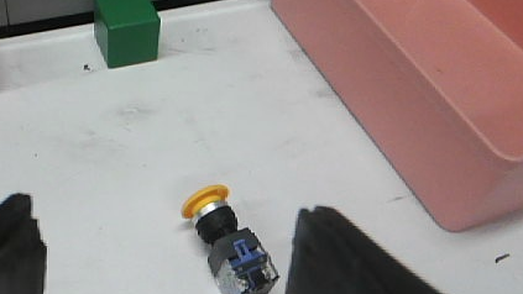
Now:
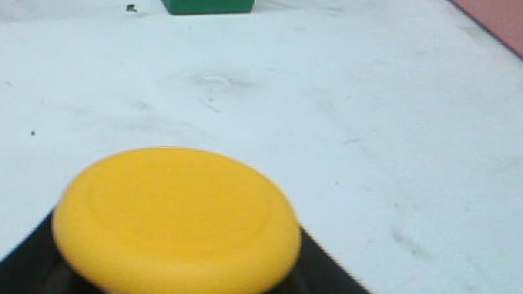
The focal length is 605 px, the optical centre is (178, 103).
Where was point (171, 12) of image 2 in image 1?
[109, 67]
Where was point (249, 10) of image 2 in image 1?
[155, 58]
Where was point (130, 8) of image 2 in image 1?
[86, 67]
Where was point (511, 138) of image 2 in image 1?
[291, 128]
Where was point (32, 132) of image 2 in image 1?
[35, 155]
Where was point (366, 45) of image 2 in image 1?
[224, 73]
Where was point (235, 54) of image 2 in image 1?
[144, 92]
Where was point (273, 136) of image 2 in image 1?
[157, 142]
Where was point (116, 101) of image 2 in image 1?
[77, 131]
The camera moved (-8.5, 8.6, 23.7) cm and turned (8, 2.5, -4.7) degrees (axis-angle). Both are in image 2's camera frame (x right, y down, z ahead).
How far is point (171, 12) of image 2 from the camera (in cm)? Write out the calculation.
Match in image 1: (109, 67)
Lens distortion: small
With the camera's turn undone = (109, 67) rotated by (-8, -2.5, 4.7) degrees = (82, 145)
Parallax in y = 145 - 12 = 133 px
Pixels from centre = 145 - 103 = 42 px
Depth = (focal length · move down - pixels from centre · move ahead) / parallax = (605 · 8.6 - 42 · 23.7) / 133 = (5203 - 995.4) / 133 = 4207.6 / 133 = 31.6 cm
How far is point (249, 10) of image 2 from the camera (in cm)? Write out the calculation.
Match in image 1: (155, 58)
Lens distortion: small
With the camera's turn undone = (155, 58) rotated by (-8, -2.5, 4.7) degrees = (129, 140)
Parallax in y = 140 - 10 = 130 px
Pixels from centre = 140 - 103 = 37 px
Depth = (focal length · move down - pixels from centre · move ahead) / parallax = (605 · 8.6 - 37 · 23.7) / 130 = (5203 - 876.9) / 130 = 4326.1 / 130 = 33.3 cm
